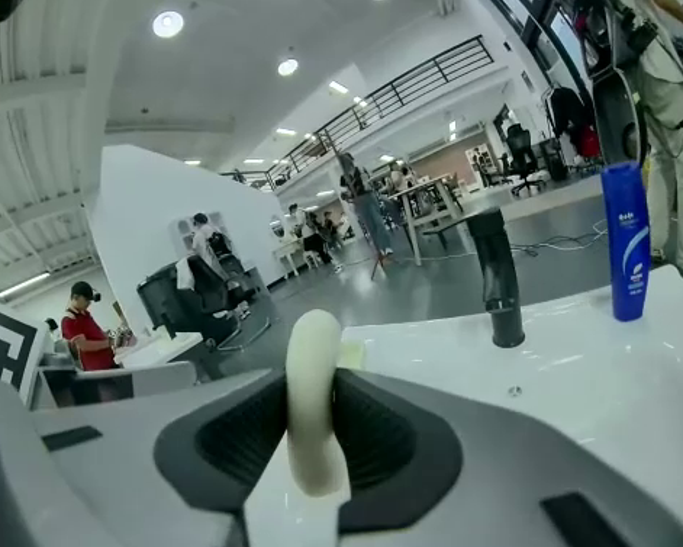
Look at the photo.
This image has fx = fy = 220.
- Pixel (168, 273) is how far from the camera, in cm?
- 181.1 cm
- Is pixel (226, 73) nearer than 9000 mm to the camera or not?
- yes
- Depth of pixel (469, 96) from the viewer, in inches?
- 157.6 in
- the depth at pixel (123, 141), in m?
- 3.880 m
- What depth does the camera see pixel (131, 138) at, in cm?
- 397.9 cm
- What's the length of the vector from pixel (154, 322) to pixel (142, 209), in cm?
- 174.6 cm
